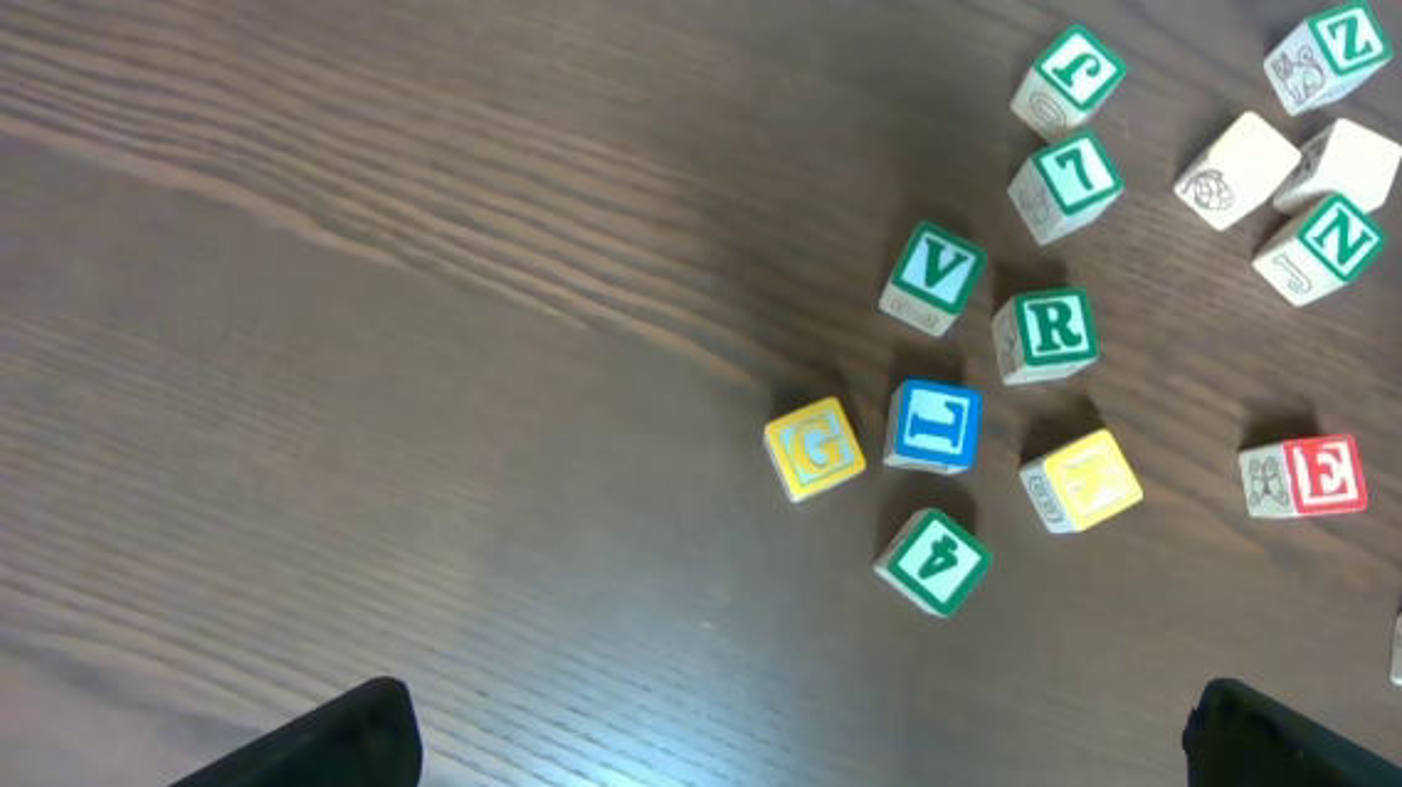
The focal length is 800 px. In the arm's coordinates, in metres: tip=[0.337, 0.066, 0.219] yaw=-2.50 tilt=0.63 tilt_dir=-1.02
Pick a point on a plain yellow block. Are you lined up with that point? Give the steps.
Plain yellow block: at (808, 440)
Spot straight below the gripper: (754, 628)
Gap right in the picture ≈ 0.019 m
Gap up in the picture ≈ 0.071 m
Picture right, in the arm's axes = (cos(yaw), sin(yaw)) = (cos(-2.50), sin(-2.50)) = (-0.801, -0.598)
Picture up, in the arm's axes = (-sin(yaw), cos(yaw)) = (0.598, -0.801)
Move = gap right * picture right + gap up * picture up = 0.019 * (-0.801, -0.598) + 0.071 * (0.598, -0.801) = (0.027, -0.068) m
New position = tip + move = (0.337, 0.066) + (0.027, -0.068) = (0.364, -0.002) m
Distance to move = sqrt(0.027^2 + (-0.068)^2) = 0.073 m
Lined up (within 0.02 m)? 0.073 >= 0.02, so no
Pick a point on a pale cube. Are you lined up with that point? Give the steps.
Pale cube: at (1225, 186)
Spot straight below the gripper: (754, 628)
Gap right in the picture ≈ 0.193 m
Gap up in the picture ≈ 0.183 m
Picture right, in the arm's axes = (cos(yaw), sin(yaw)) = (cos(-2.50), sin(-2.50)) = (-0.801, -0.598)
Picture up, in the arm's axes = (-sin(yaw), cos(yaw)) = (0.598, -0.801)
Move = gap right * picture right + gap up * picture up = 0.193 * (-0.801, -0.598) + 0.183 * (0.598, -0.801) = (-0.045, -0.262) m
New position = tip + move = (0.337, 0.066) + (-0.045, -0.262) = (0.292, -0.196) m
Distance to move = sqrt((-0.045)^2 + (-0.262)^2) = 0.266 m
Lined up (within 0.02 m)? 0.266 >= 0.02, so no
